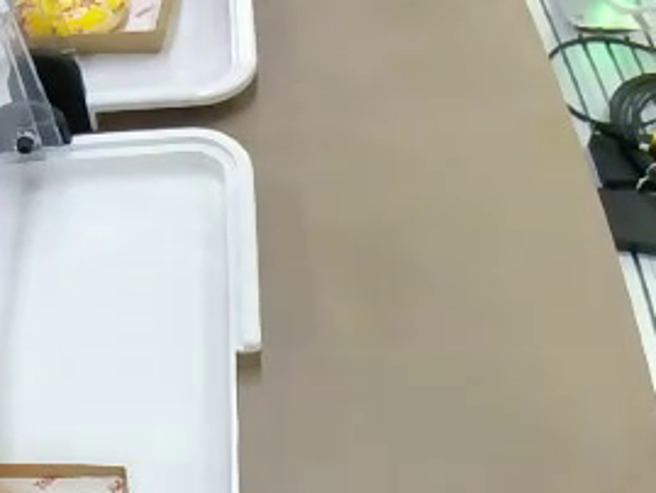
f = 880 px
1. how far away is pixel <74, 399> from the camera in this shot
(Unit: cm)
Its depth is about 50.6 centimetres.
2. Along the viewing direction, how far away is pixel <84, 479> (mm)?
460 millimetres, roughly.
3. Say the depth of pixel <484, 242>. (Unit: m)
Roughly 0.600 metres from the viewpoint.
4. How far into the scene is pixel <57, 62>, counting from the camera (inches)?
Estimated at 23.4 inches.
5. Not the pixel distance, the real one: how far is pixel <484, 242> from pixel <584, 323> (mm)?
About 87 millimetres apart.
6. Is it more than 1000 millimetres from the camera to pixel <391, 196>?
No.
